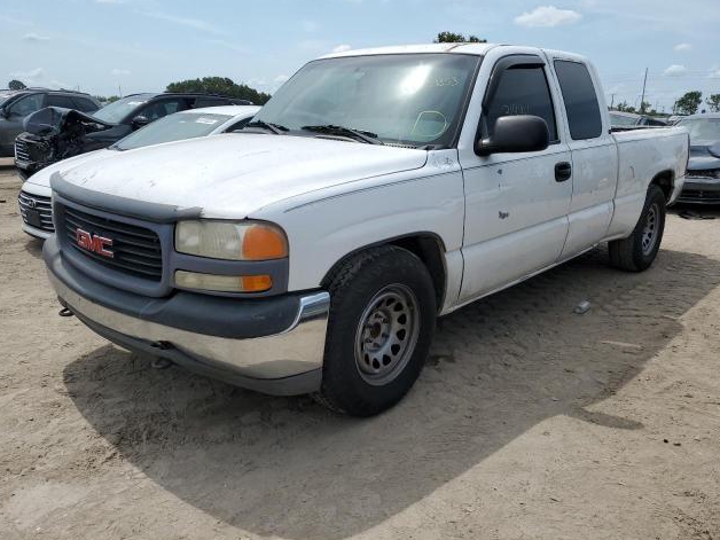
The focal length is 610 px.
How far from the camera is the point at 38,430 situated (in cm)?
308

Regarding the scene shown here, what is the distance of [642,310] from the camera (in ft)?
16.3

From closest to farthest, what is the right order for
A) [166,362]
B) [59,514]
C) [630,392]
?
1. [59,514]
2. [166,362]
3. [630,392]

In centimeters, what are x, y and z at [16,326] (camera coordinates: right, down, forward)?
(-249, 41, 445)

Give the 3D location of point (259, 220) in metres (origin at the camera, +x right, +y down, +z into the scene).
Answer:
(-0.41, -0.20, 2.49)

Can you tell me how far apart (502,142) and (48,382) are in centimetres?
294

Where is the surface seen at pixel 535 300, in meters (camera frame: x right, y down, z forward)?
(1.48, 0.26, 5.16)

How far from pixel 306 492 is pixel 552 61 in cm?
347

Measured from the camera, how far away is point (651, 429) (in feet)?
10.3

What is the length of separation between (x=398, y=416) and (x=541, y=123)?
1.75 metres

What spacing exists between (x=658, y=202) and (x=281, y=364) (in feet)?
15.9

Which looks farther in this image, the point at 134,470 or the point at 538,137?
the point at 538,137

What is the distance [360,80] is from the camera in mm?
3891

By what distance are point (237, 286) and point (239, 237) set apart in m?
0.20

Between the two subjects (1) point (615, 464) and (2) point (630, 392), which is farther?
(2) point (630, 392)

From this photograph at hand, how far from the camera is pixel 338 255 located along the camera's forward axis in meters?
2.73

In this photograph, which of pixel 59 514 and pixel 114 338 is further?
pixel 114 338

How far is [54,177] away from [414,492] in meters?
2.61

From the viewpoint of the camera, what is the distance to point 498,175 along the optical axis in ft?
11.9

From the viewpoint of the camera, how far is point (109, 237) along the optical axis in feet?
9.48

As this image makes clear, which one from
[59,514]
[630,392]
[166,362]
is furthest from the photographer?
[630,392]

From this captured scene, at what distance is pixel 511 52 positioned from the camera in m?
3.99

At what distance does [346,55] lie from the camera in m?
4.31
